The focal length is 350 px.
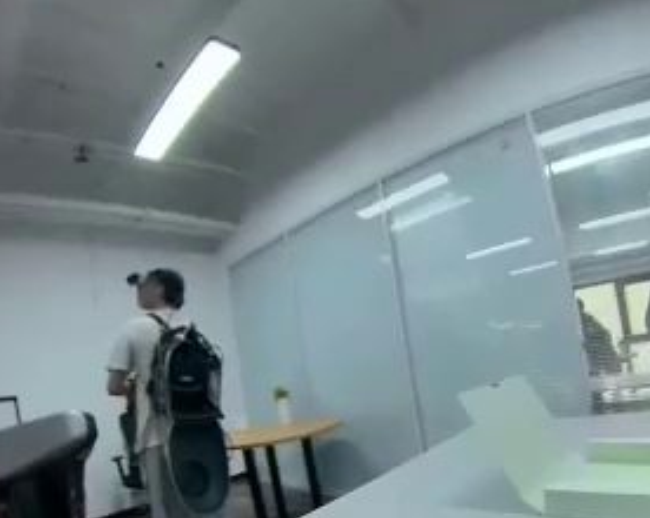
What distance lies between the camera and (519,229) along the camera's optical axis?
1.782m

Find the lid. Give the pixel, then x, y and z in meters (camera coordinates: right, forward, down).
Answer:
(514, 432), at (0.380, 0.587, 0.340)

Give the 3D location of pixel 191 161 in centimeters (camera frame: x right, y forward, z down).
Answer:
(-106.5, 293.7, -80.0)

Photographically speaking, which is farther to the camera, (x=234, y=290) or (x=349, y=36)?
(x=234, y=290)

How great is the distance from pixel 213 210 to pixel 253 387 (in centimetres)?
208.3

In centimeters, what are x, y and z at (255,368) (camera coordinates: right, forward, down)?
(-72.1, 347.1, 106.4)

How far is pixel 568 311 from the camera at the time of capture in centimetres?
150.9

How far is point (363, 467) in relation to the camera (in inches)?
91.66

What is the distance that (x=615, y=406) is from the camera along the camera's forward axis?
1.238 metres

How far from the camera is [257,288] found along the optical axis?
3.560 m

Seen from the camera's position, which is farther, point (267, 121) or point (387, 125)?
point (267, 121)

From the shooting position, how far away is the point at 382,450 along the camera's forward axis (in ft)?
7.290

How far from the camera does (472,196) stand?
6.648ft

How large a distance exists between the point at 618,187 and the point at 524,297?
2.475 feet

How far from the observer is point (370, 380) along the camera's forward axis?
2.383 m

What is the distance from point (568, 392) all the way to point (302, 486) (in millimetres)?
2447

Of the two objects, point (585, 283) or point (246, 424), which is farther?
point (246, 424)

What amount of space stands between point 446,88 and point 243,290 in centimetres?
262.4
